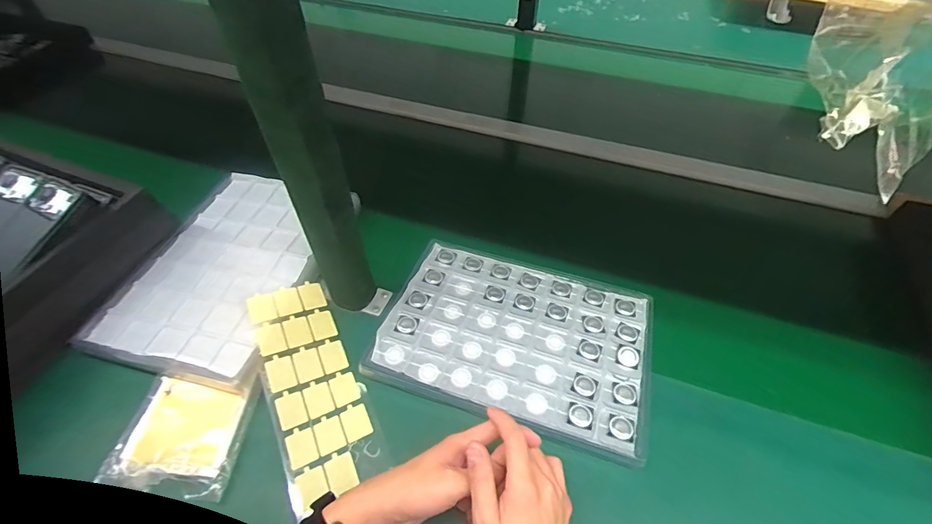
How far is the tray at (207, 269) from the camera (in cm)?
57.9
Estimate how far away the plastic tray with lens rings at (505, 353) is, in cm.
52.4
